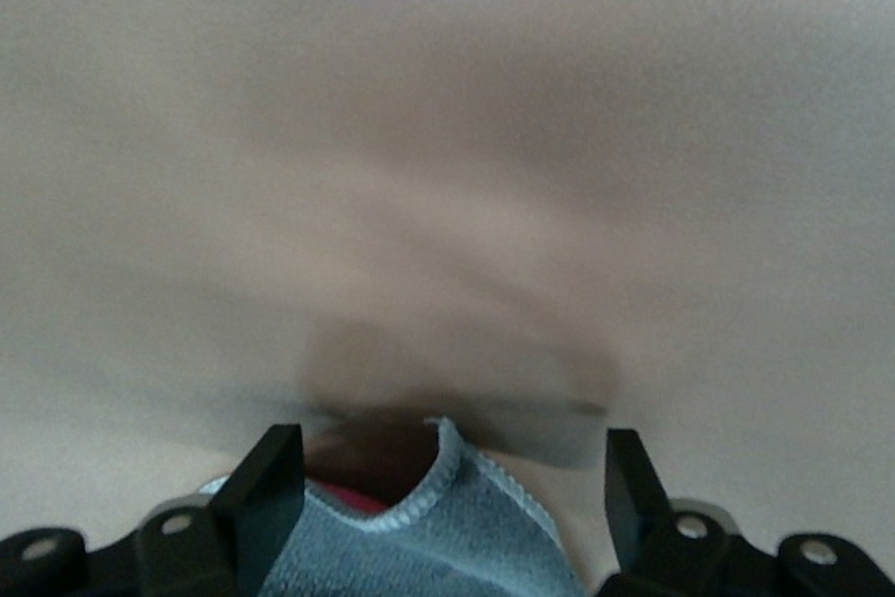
Operator: Where is the towel at <424, 553> left-right relative to the gripper fingers, and how far?
Robot: Roughly 8mm left for the towel at <424, 553>.
